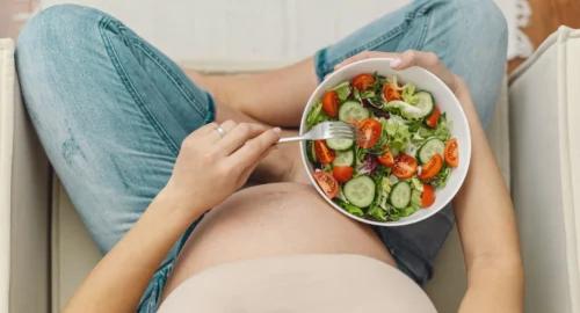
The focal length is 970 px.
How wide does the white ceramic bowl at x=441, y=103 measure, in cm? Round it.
20 centimeters
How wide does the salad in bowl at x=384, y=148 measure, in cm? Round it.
20 centimeters
